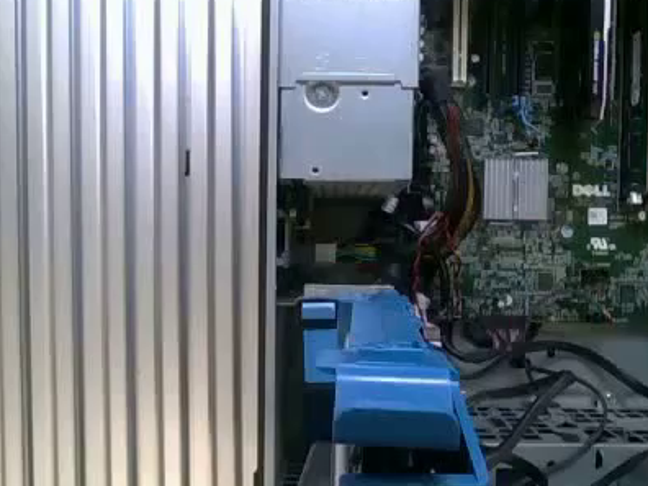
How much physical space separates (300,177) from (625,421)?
0.28 metres

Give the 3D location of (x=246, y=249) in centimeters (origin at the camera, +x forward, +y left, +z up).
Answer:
(47.7, 5.7, -0.5)

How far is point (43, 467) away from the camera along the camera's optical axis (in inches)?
18.40

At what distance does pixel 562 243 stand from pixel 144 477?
344mm

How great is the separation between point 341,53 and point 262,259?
0.339ft

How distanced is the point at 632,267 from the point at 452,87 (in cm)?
17.9

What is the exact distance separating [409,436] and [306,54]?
0.24 metres

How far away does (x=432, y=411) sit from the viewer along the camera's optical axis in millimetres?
100

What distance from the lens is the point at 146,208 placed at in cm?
47.4

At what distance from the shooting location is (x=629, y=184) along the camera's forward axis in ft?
1.44

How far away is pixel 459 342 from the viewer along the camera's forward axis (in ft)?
1.50

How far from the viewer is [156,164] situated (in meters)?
0.47

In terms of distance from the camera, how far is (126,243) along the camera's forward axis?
1.553 feet

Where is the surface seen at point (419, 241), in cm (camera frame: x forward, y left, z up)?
(35.7, -5.3, 0.1)

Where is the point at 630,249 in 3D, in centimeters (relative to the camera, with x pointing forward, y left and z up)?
(45.2, -21.5, -0.5)

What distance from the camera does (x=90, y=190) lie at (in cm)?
47.2

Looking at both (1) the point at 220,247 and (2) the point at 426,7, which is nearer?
(2) the point at 426,7

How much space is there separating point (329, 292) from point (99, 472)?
10.43 inches

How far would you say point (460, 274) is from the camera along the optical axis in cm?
45.0
